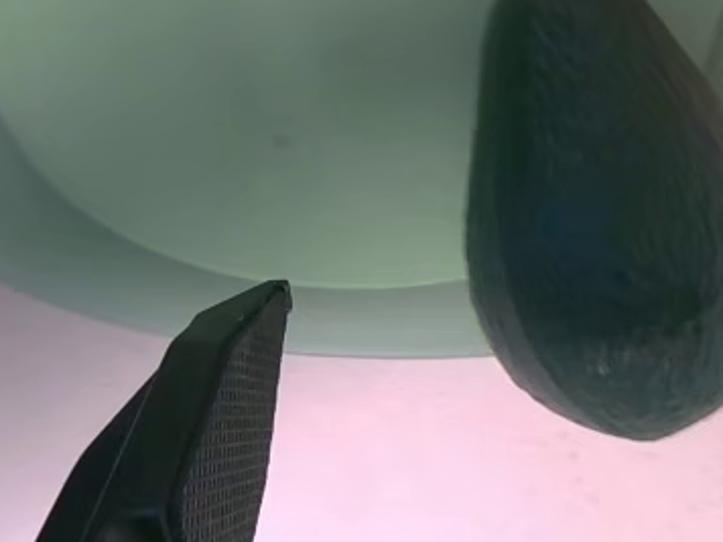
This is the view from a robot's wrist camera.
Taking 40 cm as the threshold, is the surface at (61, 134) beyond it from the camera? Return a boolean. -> False
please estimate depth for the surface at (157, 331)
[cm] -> 18.4 cm.
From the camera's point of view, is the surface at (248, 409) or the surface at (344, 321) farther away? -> The surface at (344, 321).
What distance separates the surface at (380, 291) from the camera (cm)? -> 18.1 cm.
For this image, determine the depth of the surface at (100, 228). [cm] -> 17.8 cm.
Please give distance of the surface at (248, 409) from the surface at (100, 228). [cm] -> 8.5 cm.
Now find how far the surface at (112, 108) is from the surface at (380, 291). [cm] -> 6.8 cm.
